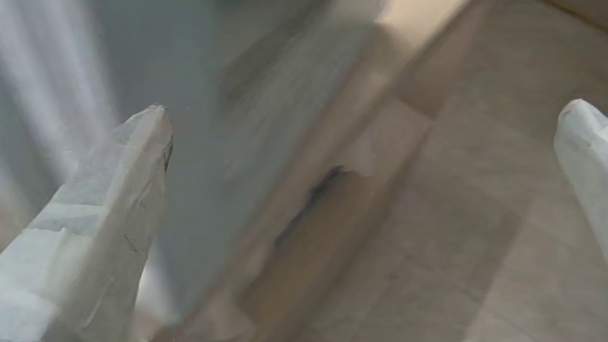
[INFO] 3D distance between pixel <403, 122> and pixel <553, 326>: 0.71 m
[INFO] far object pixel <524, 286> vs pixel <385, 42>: pixel <524, 286>
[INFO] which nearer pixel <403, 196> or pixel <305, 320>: pixel <305, 320>
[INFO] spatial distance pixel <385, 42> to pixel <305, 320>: 0.88 m
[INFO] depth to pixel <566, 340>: 1.32 m
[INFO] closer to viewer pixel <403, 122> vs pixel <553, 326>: pixel <403, 122>
